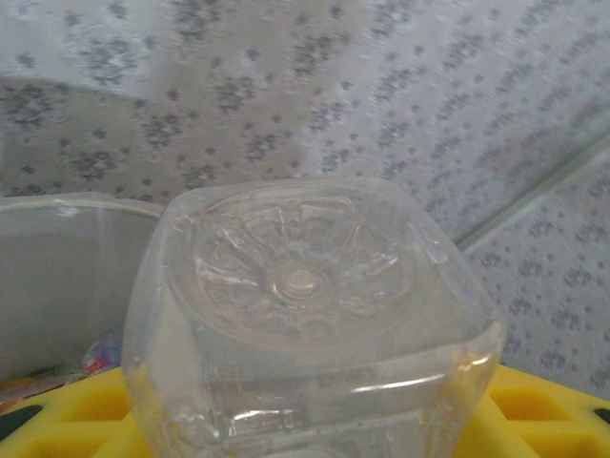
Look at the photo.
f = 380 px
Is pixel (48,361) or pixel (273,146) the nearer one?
Pixel (48,361).
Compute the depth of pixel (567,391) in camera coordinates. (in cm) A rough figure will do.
Around 7 cm.
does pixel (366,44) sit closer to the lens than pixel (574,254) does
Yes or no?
Yes.
